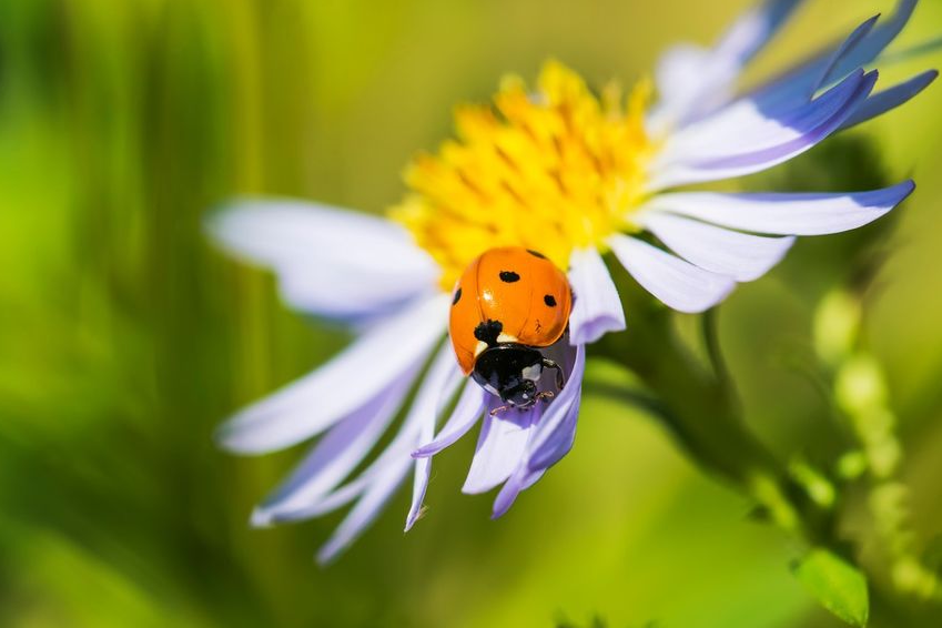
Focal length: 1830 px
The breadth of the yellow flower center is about 1.3 cm.
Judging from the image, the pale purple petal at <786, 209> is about 1.2 cm long.
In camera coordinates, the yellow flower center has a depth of 9.1 cm.
